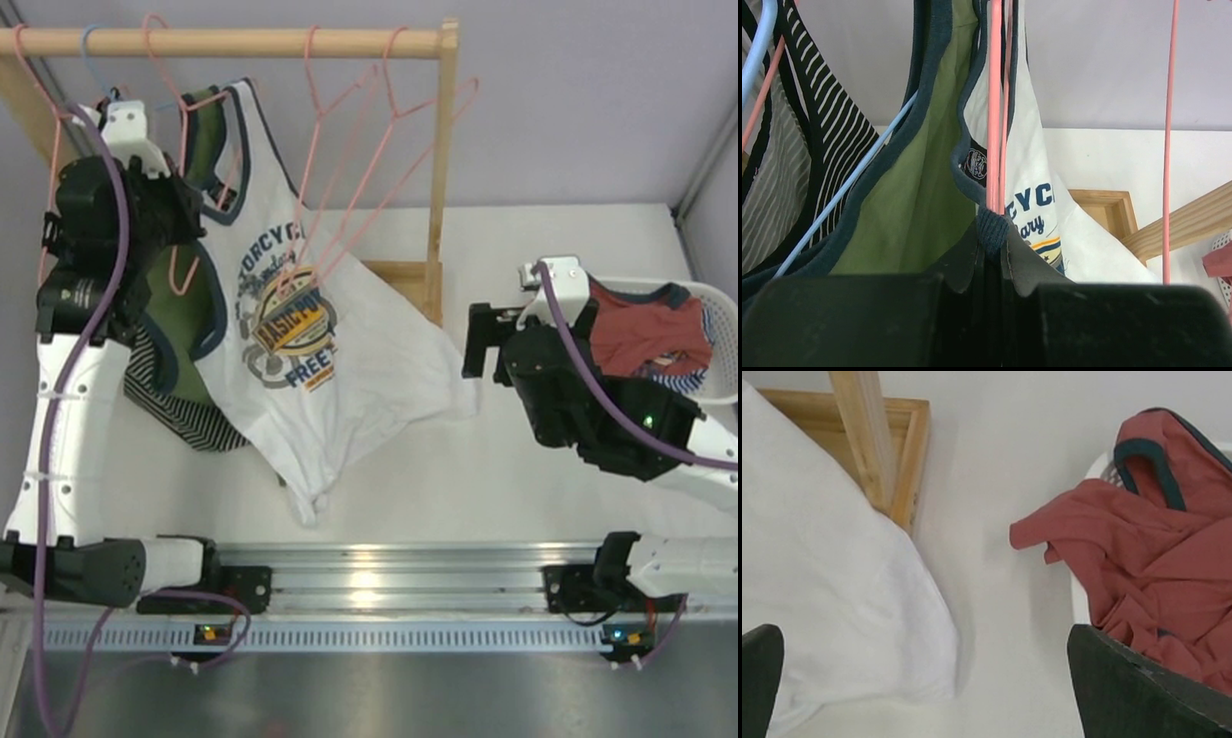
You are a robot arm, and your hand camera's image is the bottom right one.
To center the gripper on the red garment at <1193, 562>, go left or right?
With the gripper as reference, the red garment at <1193, 562> sits to the right.
The red garment at <1193, 562>: still ahead of the fingertips after they advance 0.09 m in the direction they face?
Yes
